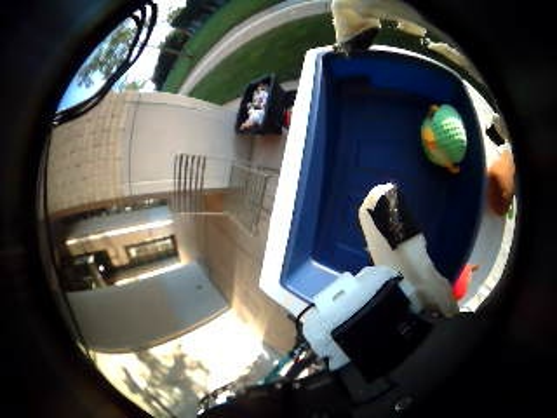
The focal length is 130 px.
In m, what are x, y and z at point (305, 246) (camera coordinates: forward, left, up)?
(0.230, -0.053, -0.074)

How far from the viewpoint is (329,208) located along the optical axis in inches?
9.13

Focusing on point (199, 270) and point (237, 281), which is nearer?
point (237, 281)

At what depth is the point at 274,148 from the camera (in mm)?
1307

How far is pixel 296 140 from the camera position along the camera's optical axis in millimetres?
272

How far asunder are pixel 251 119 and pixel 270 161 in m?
0.462

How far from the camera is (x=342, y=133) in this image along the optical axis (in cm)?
20.1

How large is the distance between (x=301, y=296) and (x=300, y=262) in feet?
0.216

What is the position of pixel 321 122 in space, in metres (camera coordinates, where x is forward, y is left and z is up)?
(0.154, -0.060, 0.111)

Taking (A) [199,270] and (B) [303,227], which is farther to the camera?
(A) [199,270]

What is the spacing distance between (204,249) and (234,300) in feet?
4.620

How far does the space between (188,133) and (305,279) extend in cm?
128.4

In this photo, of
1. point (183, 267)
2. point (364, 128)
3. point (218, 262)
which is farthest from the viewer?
point (183, 267)

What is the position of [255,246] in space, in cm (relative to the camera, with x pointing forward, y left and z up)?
(167.0, 27.8, -53.3)

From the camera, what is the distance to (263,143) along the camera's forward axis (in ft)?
4.547

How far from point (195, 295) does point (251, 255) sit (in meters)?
2.503

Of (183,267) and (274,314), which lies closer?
(274,314)

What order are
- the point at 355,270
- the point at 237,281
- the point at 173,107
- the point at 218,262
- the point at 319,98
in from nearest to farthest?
the point at 319,98
the point at 355,270
the point at 173,107
the point at 237,281
the point at 218,262

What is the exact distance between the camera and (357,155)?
0.192 meters

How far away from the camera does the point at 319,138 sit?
0.528 feet

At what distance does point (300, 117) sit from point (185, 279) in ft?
14.185

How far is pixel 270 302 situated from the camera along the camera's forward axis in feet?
5.377

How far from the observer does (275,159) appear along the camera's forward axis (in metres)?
1.304
